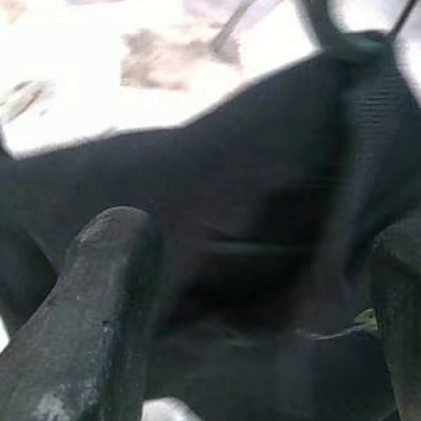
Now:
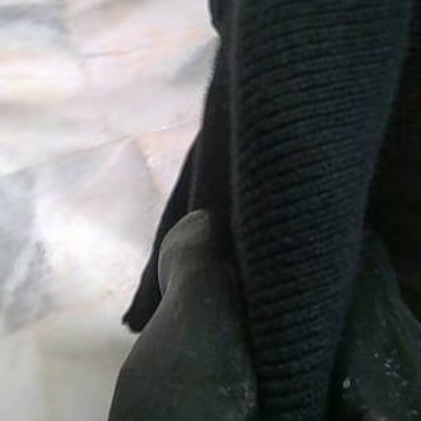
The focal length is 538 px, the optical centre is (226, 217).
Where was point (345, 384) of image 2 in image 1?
on the gripper
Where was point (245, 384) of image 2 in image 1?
on the gripper
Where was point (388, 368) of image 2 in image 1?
on the gripper
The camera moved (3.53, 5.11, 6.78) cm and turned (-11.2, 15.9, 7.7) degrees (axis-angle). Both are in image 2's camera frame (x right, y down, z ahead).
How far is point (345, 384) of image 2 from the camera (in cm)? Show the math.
In image 1: it moves with the camera, so can't triangulate
Depth by eye: about 5.6 cm
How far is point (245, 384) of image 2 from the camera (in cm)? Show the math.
In image 1: it moves with the camera, so can't triangulate
Depth by eye: about 5.6 cm
